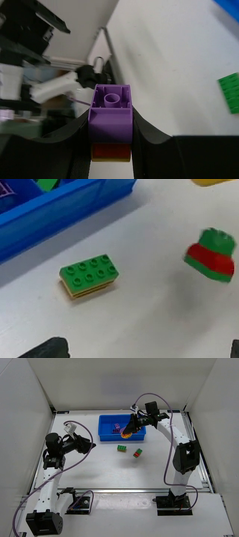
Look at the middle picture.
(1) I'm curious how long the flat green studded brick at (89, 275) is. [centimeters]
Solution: approx. 6.7cm
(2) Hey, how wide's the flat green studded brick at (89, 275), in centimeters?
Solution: approx. 3.7cm
